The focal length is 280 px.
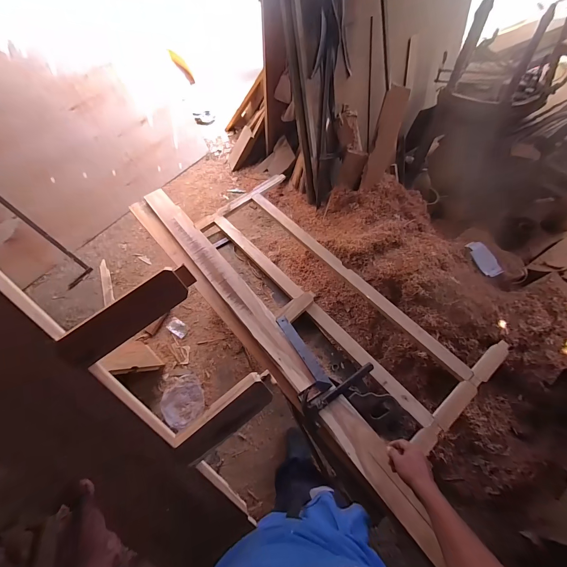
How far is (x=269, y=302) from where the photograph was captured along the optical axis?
1.184 metres

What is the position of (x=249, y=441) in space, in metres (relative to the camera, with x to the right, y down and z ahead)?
(-0.168, 0.782, 1.376)

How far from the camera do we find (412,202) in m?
1.673

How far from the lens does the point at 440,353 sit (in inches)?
39.66

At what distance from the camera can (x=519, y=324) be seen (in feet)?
4.057

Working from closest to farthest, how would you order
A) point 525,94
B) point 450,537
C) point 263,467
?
1. point 450,537
2. point 263,467
3. point 525,94

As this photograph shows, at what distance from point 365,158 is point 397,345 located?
1068mm

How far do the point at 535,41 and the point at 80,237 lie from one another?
9.723 ft

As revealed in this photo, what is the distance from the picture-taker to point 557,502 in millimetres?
1026

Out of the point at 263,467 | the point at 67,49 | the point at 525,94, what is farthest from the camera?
the point at 525,94

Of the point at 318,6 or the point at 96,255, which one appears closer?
the point at 318,6

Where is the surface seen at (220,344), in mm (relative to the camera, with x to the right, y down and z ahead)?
(-364, 356, 1605)

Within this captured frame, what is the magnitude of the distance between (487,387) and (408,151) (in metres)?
1.850

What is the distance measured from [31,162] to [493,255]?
2653 mm

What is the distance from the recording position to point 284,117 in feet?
6.453

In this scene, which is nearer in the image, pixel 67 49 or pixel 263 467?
pixel 263 467

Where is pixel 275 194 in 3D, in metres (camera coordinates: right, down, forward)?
(-0.064, -0.695, 2.159)

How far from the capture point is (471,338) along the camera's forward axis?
1216mm

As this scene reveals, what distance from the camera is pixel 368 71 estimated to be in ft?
5.132

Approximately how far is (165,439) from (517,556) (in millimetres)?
1420

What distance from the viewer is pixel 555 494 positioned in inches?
41.31

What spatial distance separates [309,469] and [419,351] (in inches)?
27.27

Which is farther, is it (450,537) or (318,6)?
(318,6)
